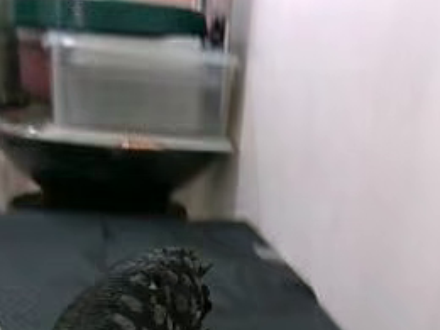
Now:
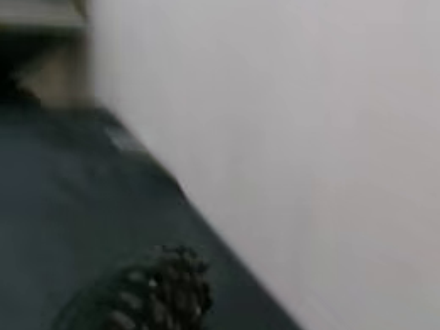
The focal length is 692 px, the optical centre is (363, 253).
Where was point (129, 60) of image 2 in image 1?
[273, 183]
